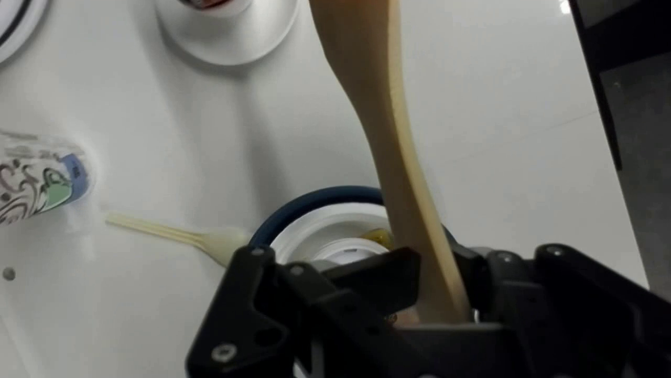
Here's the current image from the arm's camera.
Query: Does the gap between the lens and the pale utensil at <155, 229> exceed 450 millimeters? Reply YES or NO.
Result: NO
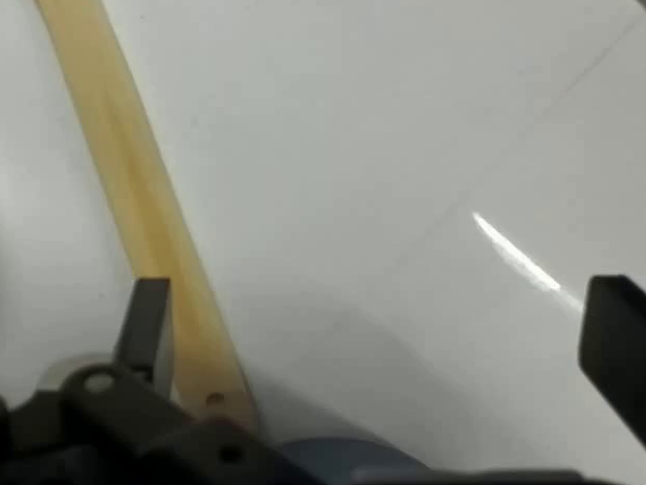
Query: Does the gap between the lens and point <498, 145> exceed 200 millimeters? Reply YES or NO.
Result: YES
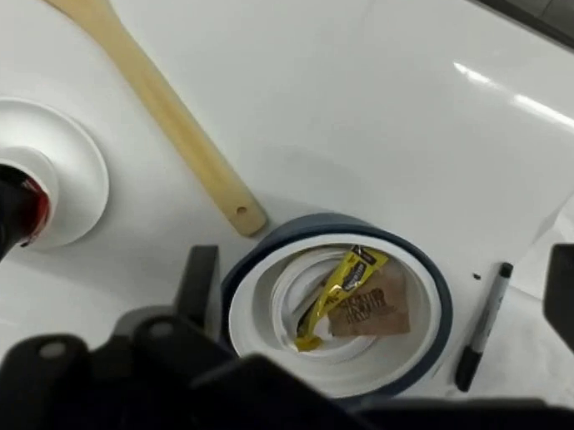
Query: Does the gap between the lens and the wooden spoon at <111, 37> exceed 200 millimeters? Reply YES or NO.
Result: YES
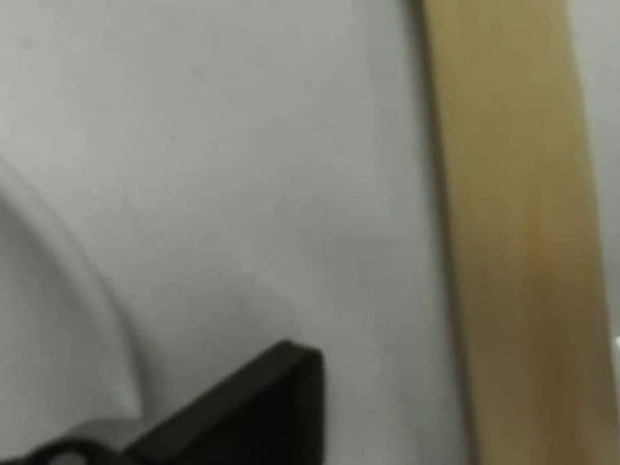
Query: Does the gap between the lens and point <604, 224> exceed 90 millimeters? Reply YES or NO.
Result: YES
